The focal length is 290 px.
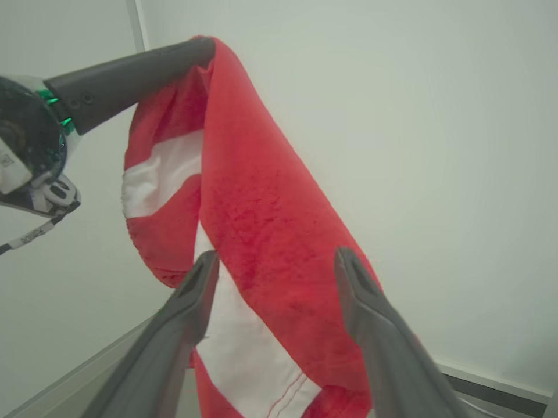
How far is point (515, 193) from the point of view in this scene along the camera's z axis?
1.595 feet

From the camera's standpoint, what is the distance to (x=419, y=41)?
0.504 m

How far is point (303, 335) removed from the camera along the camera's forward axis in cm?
13.6

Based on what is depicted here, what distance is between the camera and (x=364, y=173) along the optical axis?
614mm

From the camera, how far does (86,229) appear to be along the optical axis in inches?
27.88

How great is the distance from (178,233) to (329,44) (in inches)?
21.90

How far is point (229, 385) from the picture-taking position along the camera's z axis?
0.138m

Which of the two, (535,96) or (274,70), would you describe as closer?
(535,96)

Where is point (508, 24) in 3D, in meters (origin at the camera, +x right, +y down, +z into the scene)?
(0.341, -0.276, 0.437)

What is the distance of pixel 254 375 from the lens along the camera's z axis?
0.454 ft

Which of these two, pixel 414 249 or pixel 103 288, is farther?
pixel 103 288

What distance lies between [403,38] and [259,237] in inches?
20.88

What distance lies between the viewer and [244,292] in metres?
0.147

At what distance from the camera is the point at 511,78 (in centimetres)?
45.1

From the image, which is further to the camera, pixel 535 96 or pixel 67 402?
pixel 67 402

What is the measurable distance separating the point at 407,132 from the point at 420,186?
0.105 m

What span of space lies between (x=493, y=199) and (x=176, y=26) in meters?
0.829

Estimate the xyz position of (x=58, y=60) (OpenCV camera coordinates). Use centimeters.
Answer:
(-50.2, -34.0, 64.8)

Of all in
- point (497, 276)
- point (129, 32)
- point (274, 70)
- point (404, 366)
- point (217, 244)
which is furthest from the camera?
point (129, 32)

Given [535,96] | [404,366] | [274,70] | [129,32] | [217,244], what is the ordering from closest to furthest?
[404,366] < [217,244] < [535,96] < [274,70] < [129,32]

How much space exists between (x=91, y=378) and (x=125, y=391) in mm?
946

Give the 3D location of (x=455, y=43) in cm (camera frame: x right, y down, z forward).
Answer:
(28.4, -26.6, 47.8)

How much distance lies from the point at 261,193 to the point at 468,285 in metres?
0.589
